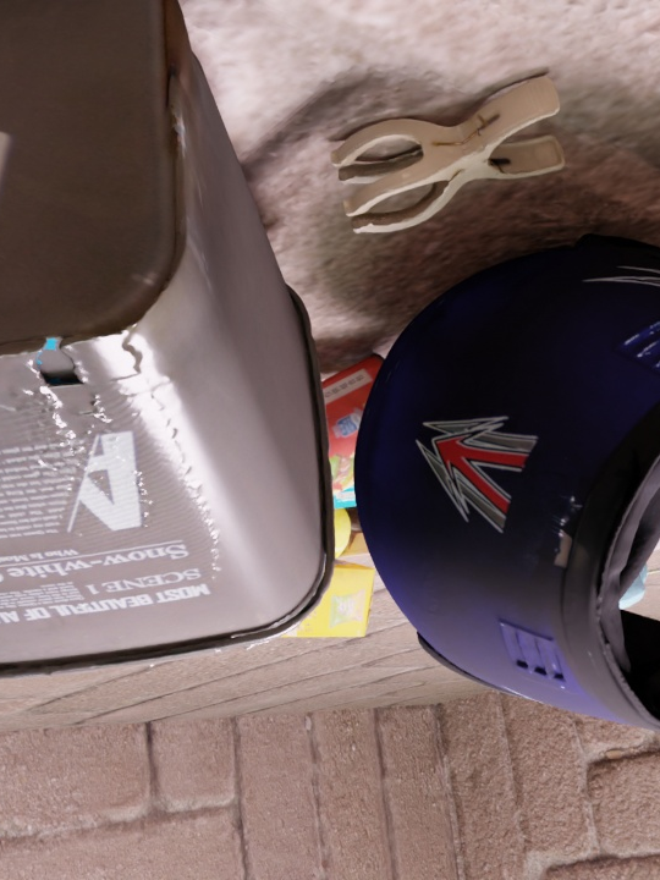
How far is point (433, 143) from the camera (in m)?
0.463
